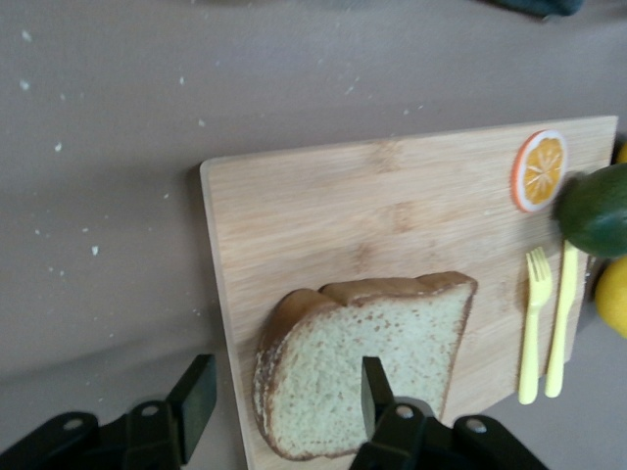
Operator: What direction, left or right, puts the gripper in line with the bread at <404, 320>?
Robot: right
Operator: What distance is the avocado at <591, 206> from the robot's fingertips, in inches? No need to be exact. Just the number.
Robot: 9
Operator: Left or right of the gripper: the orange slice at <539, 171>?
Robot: right
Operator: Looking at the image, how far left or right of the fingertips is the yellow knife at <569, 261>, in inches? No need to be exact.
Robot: 9 to the right
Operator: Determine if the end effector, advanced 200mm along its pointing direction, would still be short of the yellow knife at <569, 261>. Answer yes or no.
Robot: no
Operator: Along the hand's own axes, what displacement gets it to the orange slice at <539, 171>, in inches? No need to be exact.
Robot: 7 to the right, 4 up, 4 forward
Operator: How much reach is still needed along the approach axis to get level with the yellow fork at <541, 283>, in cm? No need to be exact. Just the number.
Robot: 13
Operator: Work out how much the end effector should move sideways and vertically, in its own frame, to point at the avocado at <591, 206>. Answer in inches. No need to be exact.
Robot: 8 to the right, 3 up
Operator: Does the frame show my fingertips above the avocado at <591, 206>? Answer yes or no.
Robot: no
